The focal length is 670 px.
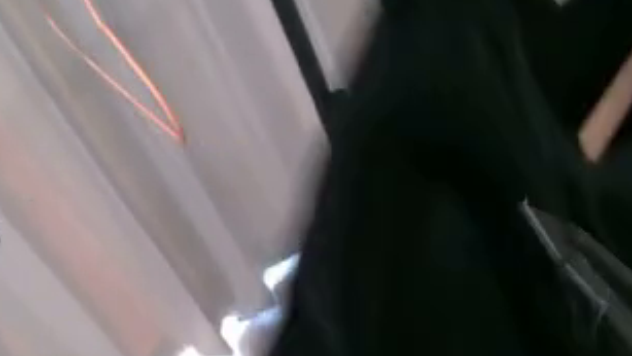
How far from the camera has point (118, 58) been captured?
4.095 feet

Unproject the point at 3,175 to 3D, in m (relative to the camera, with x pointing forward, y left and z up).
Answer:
(1.138, 0.563, 0.007)

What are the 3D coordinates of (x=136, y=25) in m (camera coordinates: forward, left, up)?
(1.260, 0.340, 0.289)

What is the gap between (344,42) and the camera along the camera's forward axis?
158.5 centimetres

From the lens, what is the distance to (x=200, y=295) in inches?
58.75

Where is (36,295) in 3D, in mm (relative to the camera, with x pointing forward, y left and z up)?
(1240, 552, -230)

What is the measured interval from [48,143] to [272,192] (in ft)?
1.92

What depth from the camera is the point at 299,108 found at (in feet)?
5.25

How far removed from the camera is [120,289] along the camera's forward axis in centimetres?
137.6

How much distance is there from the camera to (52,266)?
1250 millimetres

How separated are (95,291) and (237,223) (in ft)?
1.20

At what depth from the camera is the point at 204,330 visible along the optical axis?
4.905 feet

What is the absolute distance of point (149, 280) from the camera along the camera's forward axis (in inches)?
55.33

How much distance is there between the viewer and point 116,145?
1.29 metres

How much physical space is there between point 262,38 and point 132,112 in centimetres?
34.5
